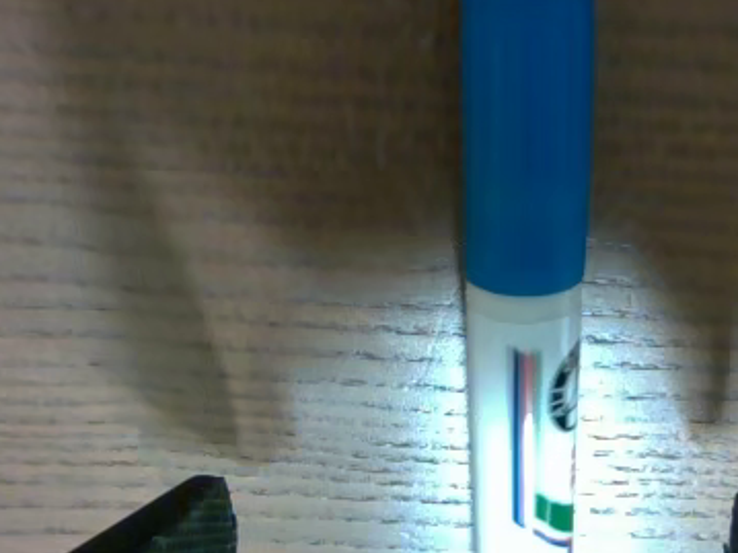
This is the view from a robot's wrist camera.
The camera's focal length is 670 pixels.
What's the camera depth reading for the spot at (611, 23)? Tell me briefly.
Estimated at 7.6 cm.
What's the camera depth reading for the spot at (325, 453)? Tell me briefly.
Estimated at 10.7 cm.
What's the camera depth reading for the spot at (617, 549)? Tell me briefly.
Estimated at 11.0 cm.
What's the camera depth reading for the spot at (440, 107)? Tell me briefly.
Estimated at 8.3 cm.
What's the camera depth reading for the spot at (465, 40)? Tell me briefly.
Estimated at 7.4 cm.
